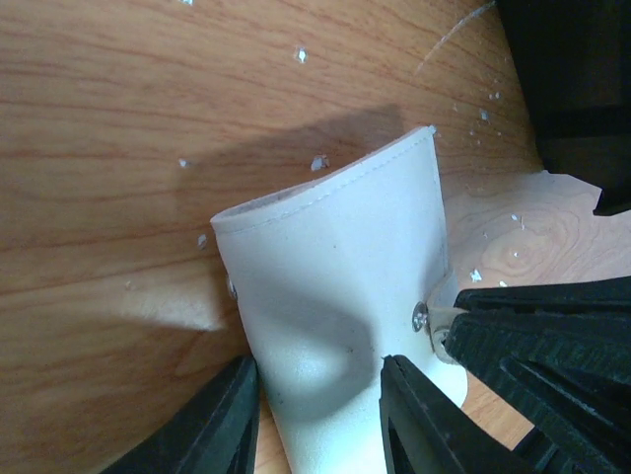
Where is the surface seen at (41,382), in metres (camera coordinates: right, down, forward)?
(-0.048, 0.026, 0.068)

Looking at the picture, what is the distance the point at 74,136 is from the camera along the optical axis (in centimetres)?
6.7

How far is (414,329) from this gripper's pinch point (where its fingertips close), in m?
0.034

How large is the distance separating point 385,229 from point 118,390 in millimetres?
69

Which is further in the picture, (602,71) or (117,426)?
(602,71)

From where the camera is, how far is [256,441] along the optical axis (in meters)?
0.096

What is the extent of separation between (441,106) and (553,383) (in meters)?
0.098

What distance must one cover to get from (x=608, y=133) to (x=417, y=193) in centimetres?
12.5

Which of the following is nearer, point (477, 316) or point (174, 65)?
point (174, 65)

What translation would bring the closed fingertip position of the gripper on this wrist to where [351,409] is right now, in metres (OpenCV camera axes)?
(0.009, 0.009, 0.003)

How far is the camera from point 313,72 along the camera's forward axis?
0.329ft

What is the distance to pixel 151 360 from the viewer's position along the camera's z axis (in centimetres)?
8.1

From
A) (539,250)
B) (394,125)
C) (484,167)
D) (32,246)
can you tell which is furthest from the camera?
(539,250)

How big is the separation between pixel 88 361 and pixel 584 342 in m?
0.105

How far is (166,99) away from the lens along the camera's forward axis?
77 millimetres

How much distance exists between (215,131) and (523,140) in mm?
171

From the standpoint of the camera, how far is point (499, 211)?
18.7 cm

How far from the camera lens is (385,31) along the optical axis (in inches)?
4.60

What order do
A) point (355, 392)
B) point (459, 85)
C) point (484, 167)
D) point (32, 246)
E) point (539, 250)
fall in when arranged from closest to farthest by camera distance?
point (32, 246), point (355, 392), point (459, 85), point (484, 167), point (539, 250)

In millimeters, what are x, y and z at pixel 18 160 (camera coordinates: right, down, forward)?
(-48, -13, 62)

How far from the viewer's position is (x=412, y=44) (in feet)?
0.414

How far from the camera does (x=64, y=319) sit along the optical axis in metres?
0.069

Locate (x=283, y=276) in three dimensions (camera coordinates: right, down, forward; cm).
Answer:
(-0.6, 0.8, 7.9)

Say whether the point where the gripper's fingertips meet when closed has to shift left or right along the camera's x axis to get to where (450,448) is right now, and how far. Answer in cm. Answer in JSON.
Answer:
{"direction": "right", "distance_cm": 1.8}

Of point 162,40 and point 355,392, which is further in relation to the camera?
point 355,392

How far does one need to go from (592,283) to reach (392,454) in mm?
68

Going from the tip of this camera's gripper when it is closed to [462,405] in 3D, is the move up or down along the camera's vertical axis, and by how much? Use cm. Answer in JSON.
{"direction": "down", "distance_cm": 4.8}
